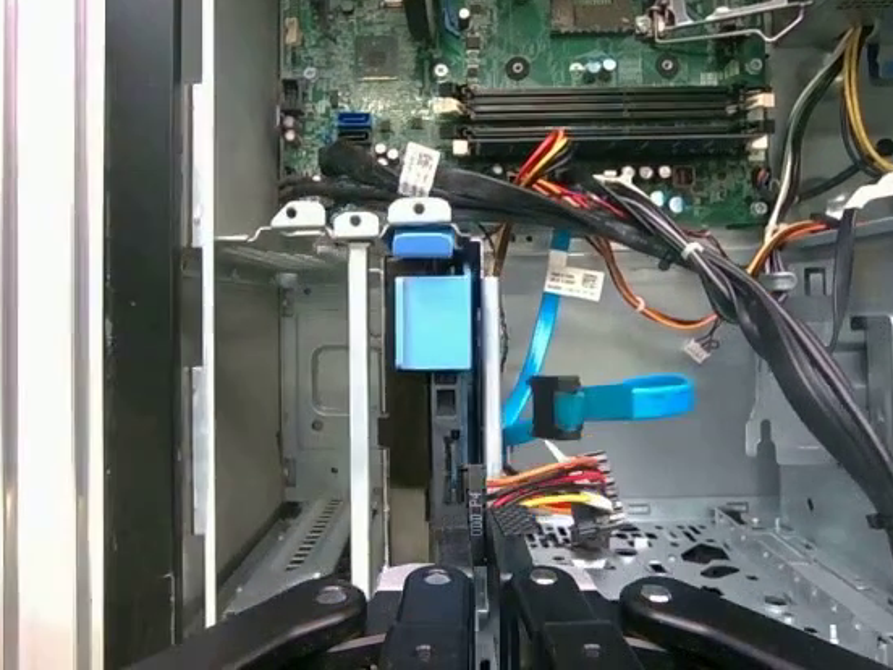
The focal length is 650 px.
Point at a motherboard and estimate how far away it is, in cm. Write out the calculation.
Position in the image: (461, 23)
Endpoints: (283, 59), (764, 59)
Apparent size = 764 - 283 = 481 px
True size ≈ 24.4 cm
Depth = focal length * true size / apparent size = 650 * 24.4 / 481 = 33.0 cm
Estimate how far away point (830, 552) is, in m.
0.277
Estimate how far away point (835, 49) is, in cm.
32.7
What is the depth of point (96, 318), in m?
0.167
